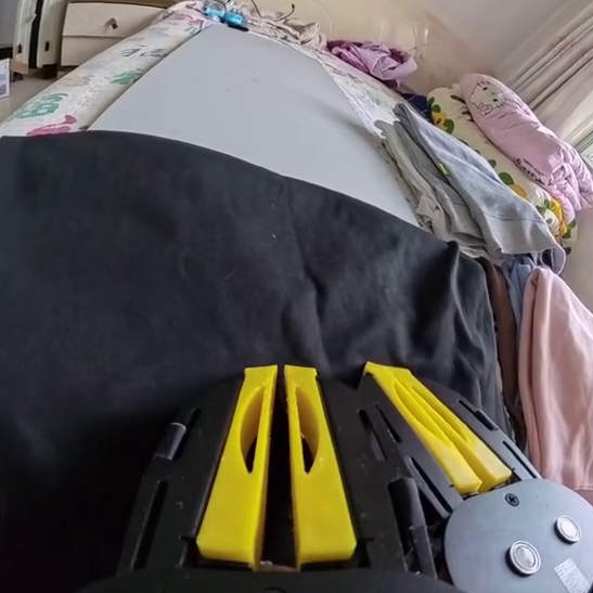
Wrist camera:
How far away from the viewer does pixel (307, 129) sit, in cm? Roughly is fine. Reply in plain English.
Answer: The camera is 52 cm from pixel (307, 129).
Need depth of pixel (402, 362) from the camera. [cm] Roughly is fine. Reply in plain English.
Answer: About 23 cm.
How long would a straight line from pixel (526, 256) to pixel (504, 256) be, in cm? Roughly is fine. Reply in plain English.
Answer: Close to 5 cm.
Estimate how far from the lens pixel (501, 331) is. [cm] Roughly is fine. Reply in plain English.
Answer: 45 cm.
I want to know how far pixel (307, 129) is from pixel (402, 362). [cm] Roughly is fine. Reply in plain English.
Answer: ~47 cm
